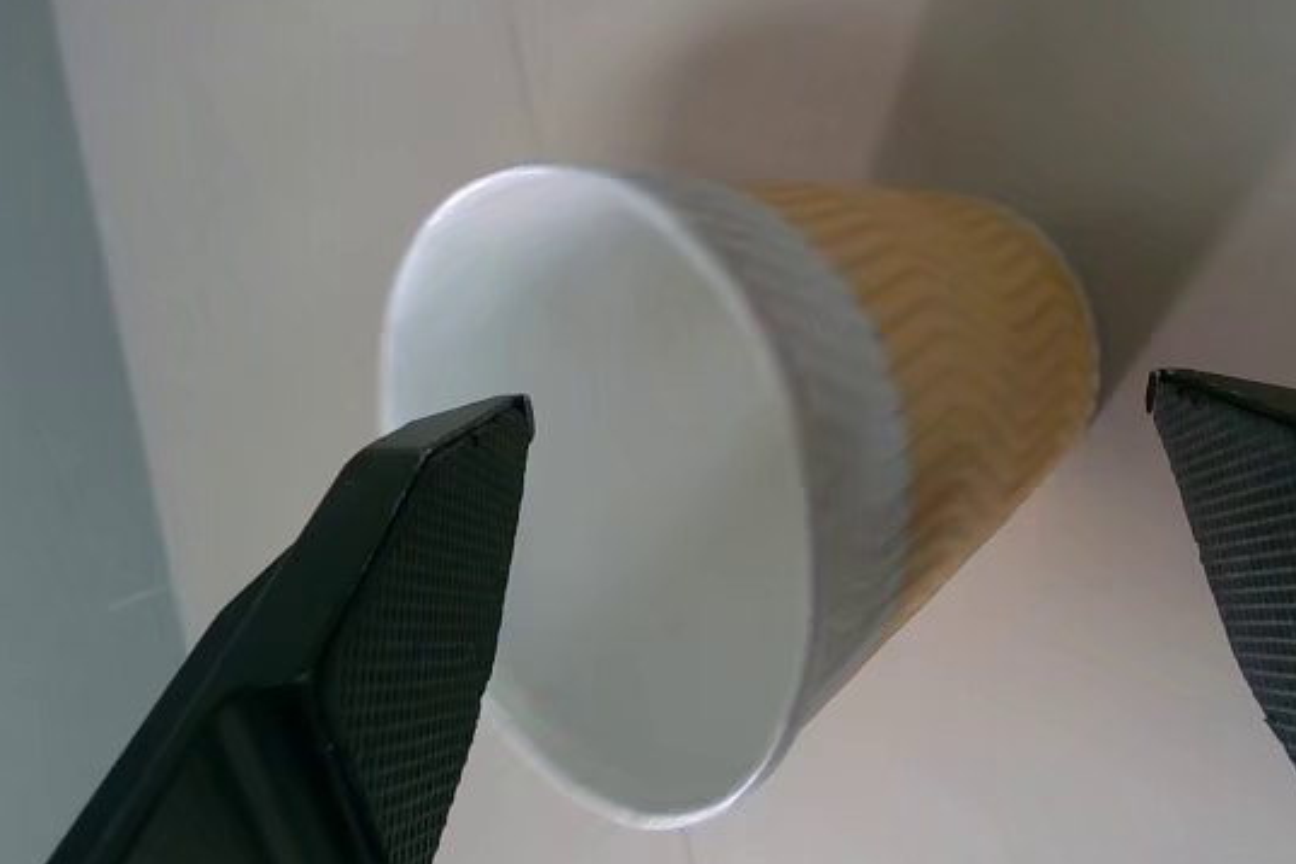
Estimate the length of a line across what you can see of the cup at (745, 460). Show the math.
Actual size ≈ 7.7 cm
Edge pixels: (460, 193), (911, 615)
Apparent size = √((911 - 460)² + (615 - 193)²) = 618 px
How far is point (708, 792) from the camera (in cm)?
10.8
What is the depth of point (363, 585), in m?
0.064
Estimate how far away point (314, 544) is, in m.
0.068
